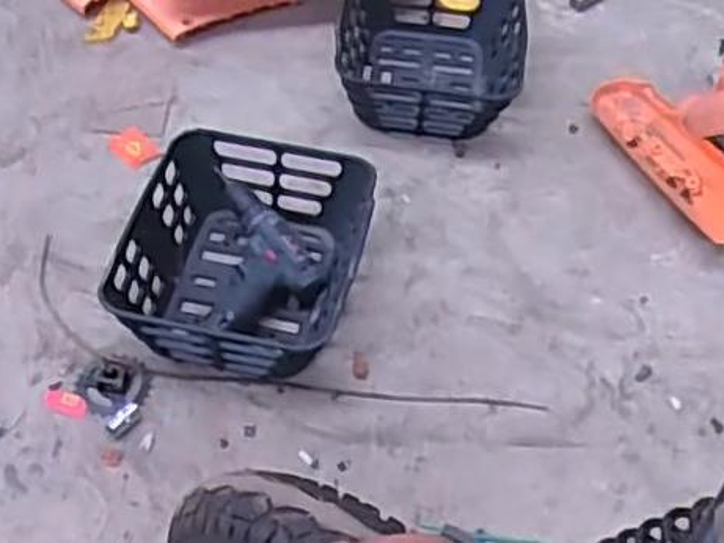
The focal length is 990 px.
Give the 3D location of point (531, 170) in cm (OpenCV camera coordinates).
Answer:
(25.7, -15.3, 151.0)

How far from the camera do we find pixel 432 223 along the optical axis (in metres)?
1.420

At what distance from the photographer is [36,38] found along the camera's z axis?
1679mm

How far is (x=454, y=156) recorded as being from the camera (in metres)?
1.518

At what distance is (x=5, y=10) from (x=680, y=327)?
1.253 m

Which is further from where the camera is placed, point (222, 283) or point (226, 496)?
point (222, 283)

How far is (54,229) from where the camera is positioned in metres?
1.371

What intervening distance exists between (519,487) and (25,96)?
39.43 inches

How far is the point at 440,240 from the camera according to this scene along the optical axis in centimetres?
139.4

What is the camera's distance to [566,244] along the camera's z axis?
1.413 metres

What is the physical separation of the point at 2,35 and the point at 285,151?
65.3cm

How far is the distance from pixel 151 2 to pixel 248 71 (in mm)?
244

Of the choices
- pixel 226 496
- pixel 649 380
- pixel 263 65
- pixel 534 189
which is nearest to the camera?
pixel 226 496

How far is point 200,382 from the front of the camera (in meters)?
1.194

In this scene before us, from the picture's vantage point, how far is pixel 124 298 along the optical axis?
1.173 metres

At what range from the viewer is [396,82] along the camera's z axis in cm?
163.4

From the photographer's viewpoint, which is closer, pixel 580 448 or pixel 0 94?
pixel 580 448

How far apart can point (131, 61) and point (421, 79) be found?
1.587ft

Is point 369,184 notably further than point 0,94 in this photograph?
No

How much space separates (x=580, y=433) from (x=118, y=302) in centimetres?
56.8

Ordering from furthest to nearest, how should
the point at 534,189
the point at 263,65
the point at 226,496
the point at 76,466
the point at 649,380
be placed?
the point at 263,65 → the point at 534,189 → the point at 649,380 → the point at 76,466 → the point at 226,496

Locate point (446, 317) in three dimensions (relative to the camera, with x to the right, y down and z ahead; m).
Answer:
(0.110, 0.060, 1.288)

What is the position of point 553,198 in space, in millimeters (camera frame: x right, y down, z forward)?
(283, -108, 1472)
